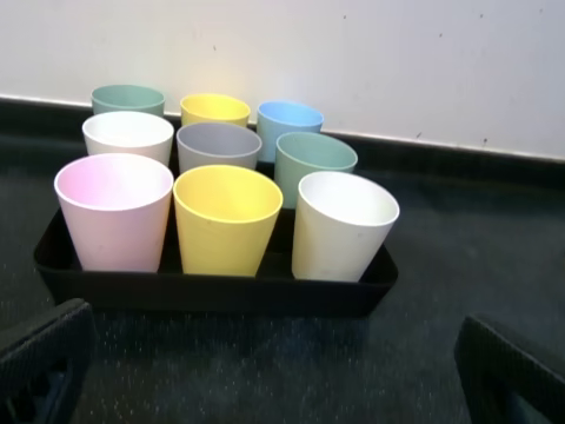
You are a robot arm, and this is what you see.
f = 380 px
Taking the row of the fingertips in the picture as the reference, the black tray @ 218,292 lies above it.
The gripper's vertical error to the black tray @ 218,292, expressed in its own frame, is 9.4 centimetres down.
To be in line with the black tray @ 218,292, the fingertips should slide 3.5 centimetres to the left.
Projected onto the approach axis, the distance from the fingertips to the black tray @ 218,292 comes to 14.1 centimetres.
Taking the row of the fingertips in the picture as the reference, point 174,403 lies below it.
